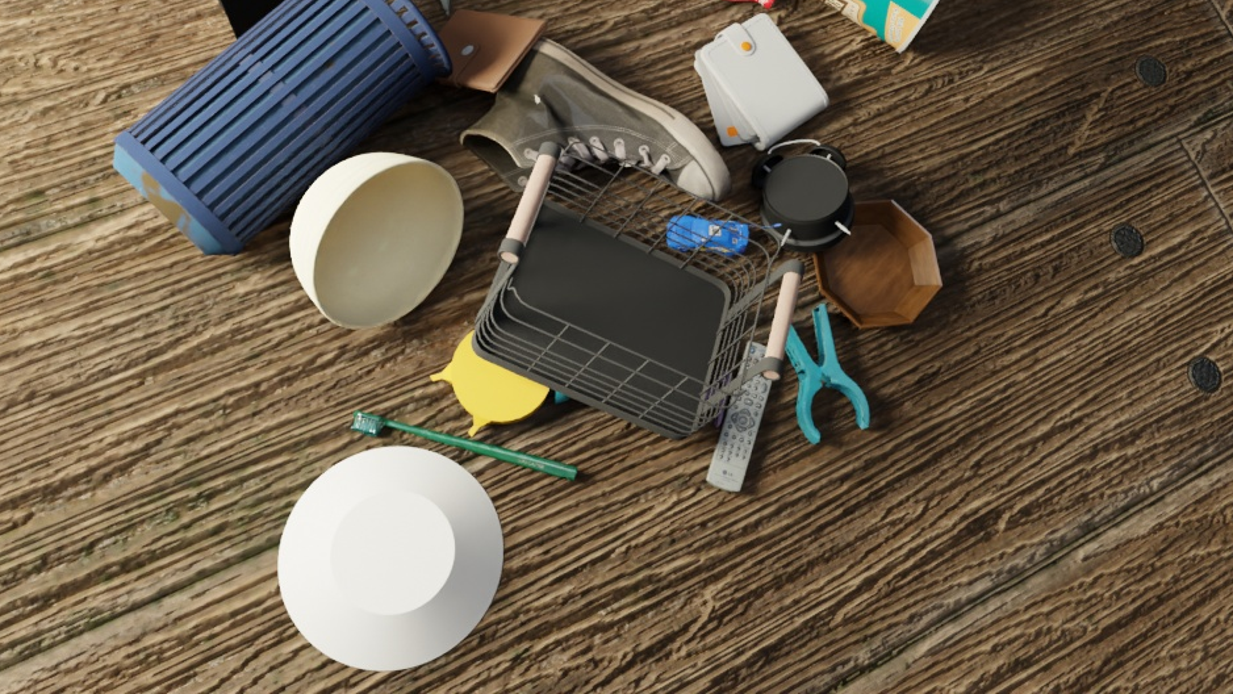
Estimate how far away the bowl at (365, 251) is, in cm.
99.0
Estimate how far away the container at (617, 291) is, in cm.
99.5
